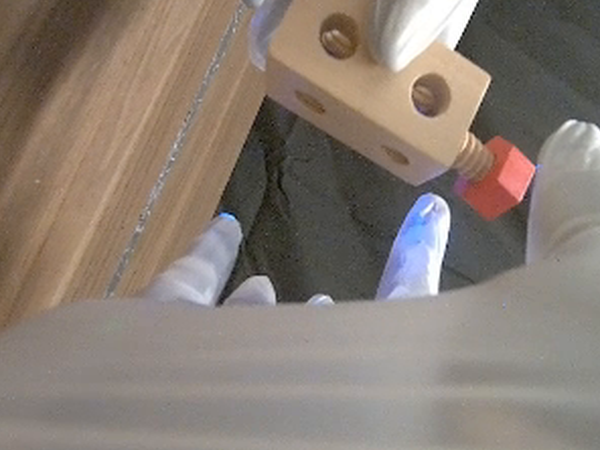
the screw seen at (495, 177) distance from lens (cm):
13.9
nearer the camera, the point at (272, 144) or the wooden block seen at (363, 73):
wooden block seen at (363, 73)
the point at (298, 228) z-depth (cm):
64.1
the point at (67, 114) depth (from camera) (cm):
20.8
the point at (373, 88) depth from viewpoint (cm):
12.8
